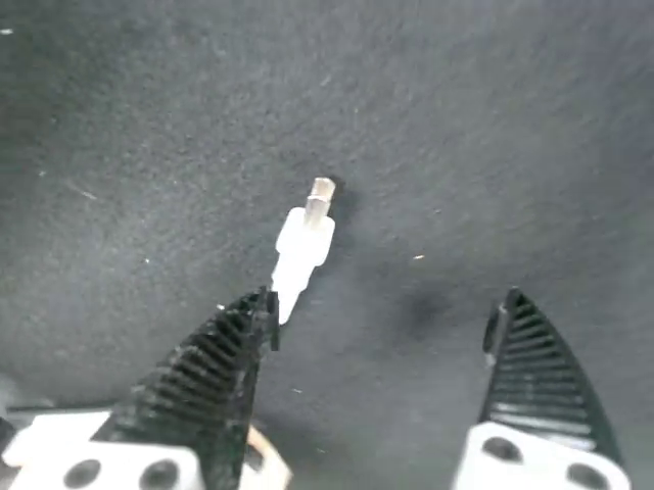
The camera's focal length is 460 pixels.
Question: Compute the depth of pixel <68, 250> in camera coordinates.
(1) 0.162 m (2) 0.228 m
Answer: 1

Question: Distance of the small white two-prong plug seen at <304, 245> from camera < 0.07 m?
(1) Yes (2) No
Answer: 2

Question: Give the depth of pixel <475, 223> relative to the camera.
(1) 0.149 m (2) 0.322 m
Answer: 1

Question: how much deeper in the frame is pixel <646, 76> than pixel <518, 415>
(1) 0.074 m (2) 0.021 m (3) 0.039 m
Answer: 3

Question: is the camera less than 0.35 m away from pixel <331, 408>
(1) Yes (2) No
Answer: 1

Question: For this image, determine the depth of pixel <84, 263>.
(1) 0.164 m (2) 0.360 m
Answer: 1

Question: What's the distance to pixel <22, 22> from the camera position?
(1) 0.125 m (2) 0.042 m (3) 0.217 m (4) 0.072 m
Answer: 1

